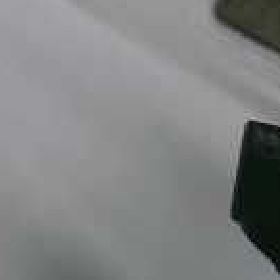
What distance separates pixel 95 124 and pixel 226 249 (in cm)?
6.1

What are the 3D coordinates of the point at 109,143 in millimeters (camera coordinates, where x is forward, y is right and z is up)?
(171, -12, -1)

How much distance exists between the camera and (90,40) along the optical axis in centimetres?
19.2

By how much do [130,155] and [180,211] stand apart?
0.03 metres

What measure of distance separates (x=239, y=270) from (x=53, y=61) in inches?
3.97

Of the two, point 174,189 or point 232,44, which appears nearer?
point 174,189

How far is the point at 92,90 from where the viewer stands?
0.18 m

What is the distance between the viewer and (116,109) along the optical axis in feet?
0.58

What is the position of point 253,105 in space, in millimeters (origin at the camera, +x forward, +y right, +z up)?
(186, 41, 13)

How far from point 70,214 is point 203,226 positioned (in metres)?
0.04

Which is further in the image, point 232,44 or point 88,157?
point 232,44

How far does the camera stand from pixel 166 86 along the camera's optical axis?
0.608ft

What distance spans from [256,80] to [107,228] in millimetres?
84

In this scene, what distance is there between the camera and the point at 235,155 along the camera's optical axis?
17.5cm

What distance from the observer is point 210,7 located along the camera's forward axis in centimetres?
20.8

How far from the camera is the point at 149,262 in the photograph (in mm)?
153

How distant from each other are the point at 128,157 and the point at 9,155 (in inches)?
1.70

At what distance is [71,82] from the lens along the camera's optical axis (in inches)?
7.13

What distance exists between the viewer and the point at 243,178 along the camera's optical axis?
4.06 inches

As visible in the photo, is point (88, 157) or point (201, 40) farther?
point (201, 40)

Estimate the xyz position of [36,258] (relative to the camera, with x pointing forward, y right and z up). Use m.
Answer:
(0.147, -0.034, -0.039)
